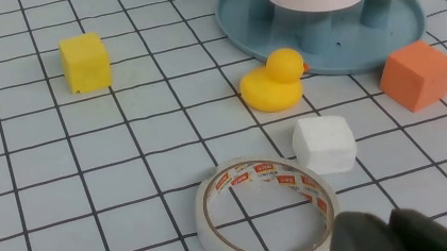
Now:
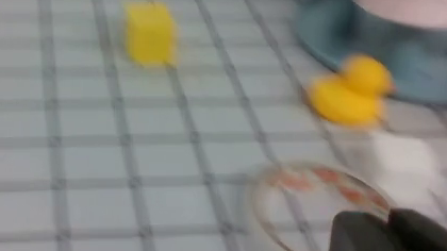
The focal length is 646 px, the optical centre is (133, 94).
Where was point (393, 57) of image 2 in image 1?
[308, 38]
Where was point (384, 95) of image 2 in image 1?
[306, 75]
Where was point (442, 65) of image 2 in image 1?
[354, 35]
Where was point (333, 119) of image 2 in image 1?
[263, 109]
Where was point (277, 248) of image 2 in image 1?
[229, 249]
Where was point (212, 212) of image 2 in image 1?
[169, 224]
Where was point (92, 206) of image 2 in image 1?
[60, 243]
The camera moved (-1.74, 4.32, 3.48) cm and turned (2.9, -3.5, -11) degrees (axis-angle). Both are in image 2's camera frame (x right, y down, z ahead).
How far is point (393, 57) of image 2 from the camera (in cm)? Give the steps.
In image 1: (308, 38)
Lens distortion: small
With the camera's turn undone = (308, 38) rotated by (-2.9, 3.5, 11) degrees = (355, 109)
Disparity in y = 109 − 57 = 52 px
Pixels from centre = 109 − 94 = 15 px
Depth = (focal length × move down − pixels from centre × move ahead) ÷ disparity = (646 × 4.32 − 15 × 3.48) ÷ 52 = (2790.72 − 52.2) ÷ 52 = 2738.52 ÷ 52 = 52.7 cm
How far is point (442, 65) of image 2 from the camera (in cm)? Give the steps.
In image 1: (354, 35)
Lens distortion: small
With the camera's turn undone = (354, 35) rotated by (-2.9, 3.5, 11) degrees = (403, 115)
Disparity in y = 115 − 65 = 50 px
Pixels from centre = 115 − 94 = 21 px
Depth = (focal length × move down − pixels from centre × move ahead) ÷ disparity = (646 × 4.32 − 21 × 3.48) ÷ 50 = (2790.72 − 73.08) ÷ 50 = 2717.64 ÷ 50 = 54.4 cm
